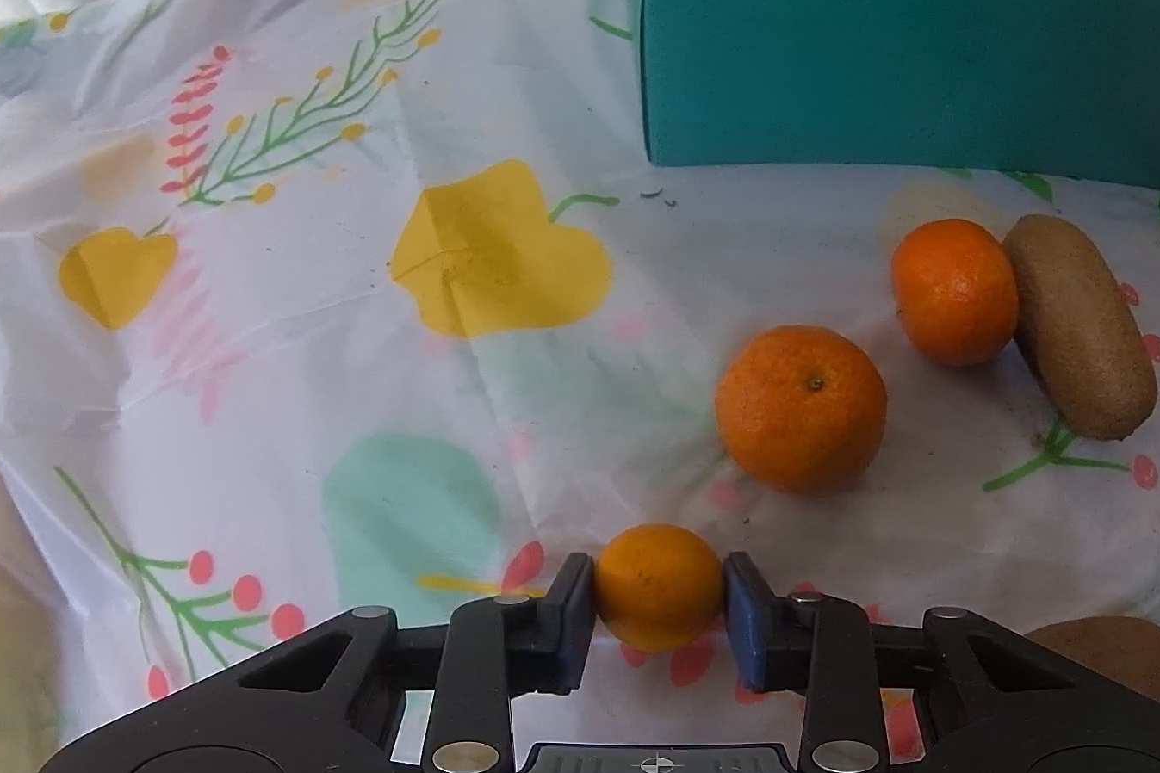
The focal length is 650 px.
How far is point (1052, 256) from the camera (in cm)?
16.0
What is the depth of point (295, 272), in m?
0.21
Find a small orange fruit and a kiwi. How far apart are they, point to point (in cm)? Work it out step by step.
Small orange fruit: pixel (803, 396), depth ≈ 15.1 cm
Kiwi: pixel (1081, 346), depth ≈ 15.1 cm
Gap across the image ≈ 8.5 cm
Depth gap = 15.1 − 15.1 = 0.0 cm
Distance = √(gap across the image² + depth gap²) = √(8.5² + 0.0²) = 8.5 cm
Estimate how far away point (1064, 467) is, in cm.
17.5
